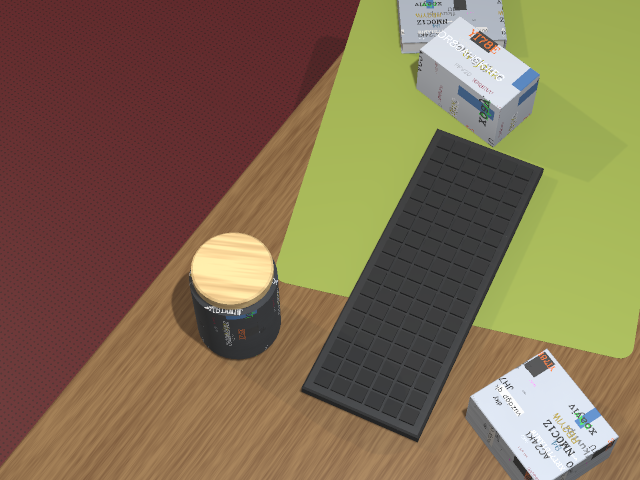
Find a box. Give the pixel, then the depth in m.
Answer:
(540, 423), 1.281 m

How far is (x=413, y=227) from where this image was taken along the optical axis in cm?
144.0

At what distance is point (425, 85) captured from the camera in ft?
5.04

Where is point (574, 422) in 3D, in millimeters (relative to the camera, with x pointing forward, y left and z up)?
(1281, -247, -177)

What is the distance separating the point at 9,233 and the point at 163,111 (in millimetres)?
391

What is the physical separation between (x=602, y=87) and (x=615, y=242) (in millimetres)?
212

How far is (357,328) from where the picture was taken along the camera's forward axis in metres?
1.38

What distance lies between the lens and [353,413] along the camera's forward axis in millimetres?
1343

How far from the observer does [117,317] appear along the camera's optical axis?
2383mm

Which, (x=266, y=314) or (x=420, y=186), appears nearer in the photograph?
(x=266, y=314)

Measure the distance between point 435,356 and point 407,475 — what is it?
12.8 centimetres

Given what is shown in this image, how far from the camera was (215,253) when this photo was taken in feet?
4.28

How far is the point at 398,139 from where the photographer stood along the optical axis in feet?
4.99

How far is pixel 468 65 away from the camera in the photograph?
148.0cm

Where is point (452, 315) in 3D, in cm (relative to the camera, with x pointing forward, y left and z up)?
(138.9, -13.9, -7.9)

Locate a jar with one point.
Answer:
[235,295]

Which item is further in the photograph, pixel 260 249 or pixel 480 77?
pixel 480 77

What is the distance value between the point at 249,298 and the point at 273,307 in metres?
0.05

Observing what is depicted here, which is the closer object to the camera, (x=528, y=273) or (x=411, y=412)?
(x=411, y=412)
